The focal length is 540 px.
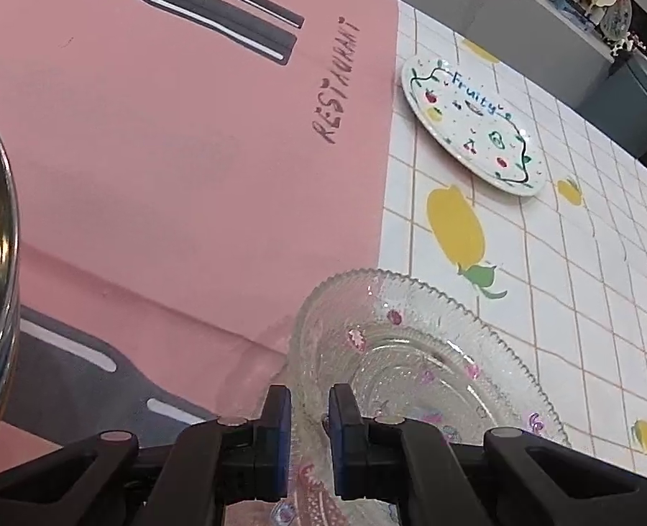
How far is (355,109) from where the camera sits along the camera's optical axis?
0.345 metres

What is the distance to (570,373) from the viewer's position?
1.038 feet

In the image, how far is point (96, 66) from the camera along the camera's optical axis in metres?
0.255

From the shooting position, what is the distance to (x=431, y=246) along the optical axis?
0.309 meters

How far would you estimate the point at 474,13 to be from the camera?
137.6cm

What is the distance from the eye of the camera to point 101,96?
0.809 feet

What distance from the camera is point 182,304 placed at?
0.695 feet

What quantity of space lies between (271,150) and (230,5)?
14.0 centimetres

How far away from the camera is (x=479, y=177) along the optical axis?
1.170ft

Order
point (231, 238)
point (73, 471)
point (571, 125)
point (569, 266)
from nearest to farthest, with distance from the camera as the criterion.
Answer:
point (73, 471) → point (231, 238) → point (569, 266) → point (571, 125)

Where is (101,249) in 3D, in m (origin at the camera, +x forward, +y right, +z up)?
(0.206, -0.091, 0.006)

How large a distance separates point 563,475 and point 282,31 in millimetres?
348

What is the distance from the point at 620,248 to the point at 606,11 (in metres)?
1.420

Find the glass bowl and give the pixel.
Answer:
[387,337]

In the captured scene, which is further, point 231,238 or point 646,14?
point 646,14

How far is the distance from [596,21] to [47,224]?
1.745 meters

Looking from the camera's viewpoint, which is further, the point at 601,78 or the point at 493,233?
the point at 601,78

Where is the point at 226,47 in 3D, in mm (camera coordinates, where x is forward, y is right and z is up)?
(315, -61, 136)
